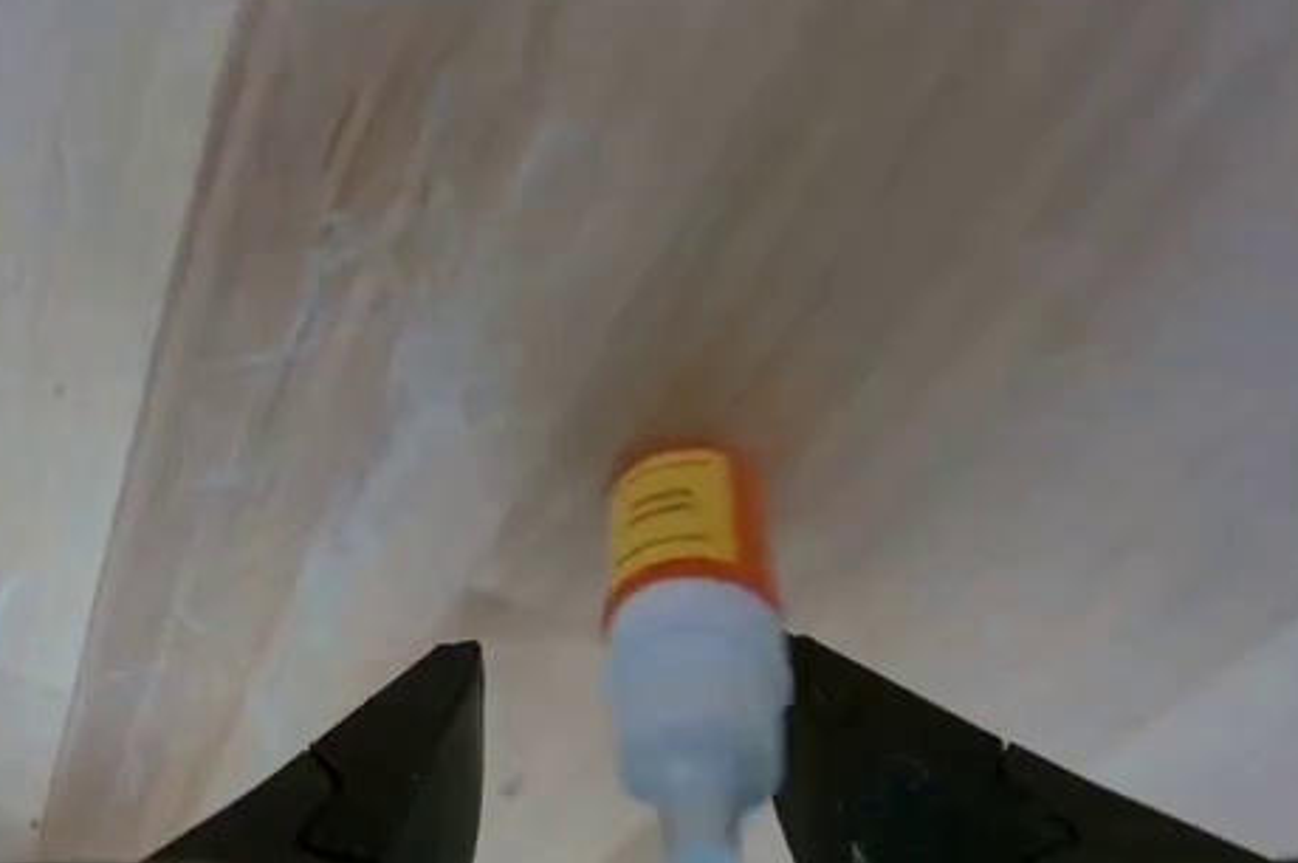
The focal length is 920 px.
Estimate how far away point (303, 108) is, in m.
0.089
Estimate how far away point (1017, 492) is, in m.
0.108
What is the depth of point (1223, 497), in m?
0.106
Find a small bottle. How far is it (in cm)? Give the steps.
Pixel: (701, 672)
Opposite edges: (609, 671), (785, 649)
Size in pixels = sqrt((785 - 609)**2 + (671 - 649)**2) = 177 px
Physical size ~ 1.8 cm
Depth = focal length * physical size / size in pixels = 920 * 1.8 / 177 = 9.4 cm
